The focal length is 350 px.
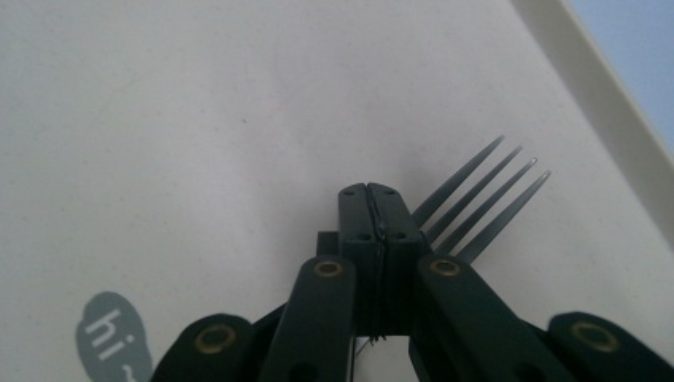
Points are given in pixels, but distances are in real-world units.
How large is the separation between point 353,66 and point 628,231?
115 mm

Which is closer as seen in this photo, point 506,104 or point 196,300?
point 196,300

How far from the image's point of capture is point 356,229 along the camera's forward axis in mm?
78

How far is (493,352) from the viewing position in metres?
0.048

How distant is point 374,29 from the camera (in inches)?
5.28

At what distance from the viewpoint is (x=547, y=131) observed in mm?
128

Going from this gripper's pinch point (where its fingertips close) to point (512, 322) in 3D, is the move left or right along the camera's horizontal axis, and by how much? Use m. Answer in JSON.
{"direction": "right", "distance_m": 0.019}

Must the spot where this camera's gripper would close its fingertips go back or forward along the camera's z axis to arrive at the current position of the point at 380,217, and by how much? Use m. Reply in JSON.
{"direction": "back", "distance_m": 0.030}

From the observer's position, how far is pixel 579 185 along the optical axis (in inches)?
4.89

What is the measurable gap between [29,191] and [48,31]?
6.0 cm

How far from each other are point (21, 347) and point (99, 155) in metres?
0.060

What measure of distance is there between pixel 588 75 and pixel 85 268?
184 millimetres

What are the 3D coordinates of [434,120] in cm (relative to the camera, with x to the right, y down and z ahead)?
(3.6, -2.6, 12.7)

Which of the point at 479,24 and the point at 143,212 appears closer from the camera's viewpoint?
the point at 143,212

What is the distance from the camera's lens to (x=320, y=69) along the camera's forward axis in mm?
128

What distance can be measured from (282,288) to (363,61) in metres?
0.087

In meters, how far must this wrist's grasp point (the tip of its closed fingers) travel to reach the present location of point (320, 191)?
0.016

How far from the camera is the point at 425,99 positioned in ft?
0.421

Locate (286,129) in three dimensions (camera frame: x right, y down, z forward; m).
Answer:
(-0.017, -0.021, 0.122)

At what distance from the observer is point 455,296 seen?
0.197 ft

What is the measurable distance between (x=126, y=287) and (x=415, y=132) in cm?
10.8

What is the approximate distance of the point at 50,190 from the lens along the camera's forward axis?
111 mm

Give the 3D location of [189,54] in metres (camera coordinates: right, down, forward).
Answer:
(-0.054, -0.050, 0.126)

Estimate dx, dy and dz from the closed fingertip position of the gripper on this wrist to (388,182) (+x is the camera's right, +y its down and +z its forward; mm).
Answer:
(9, -9, 7)
